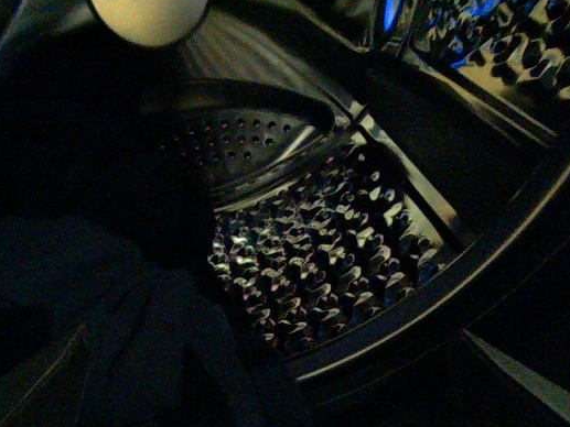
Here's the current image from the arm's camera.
The left/right gap between the gripper fingers and the perforated drum located at x=313, y=275 measures 7.6 centimeters to the right.
The perforated drum located at x=313, y=275 lies ahead of the gripper tips, along the gripper axis, by 28.0 centimeters.
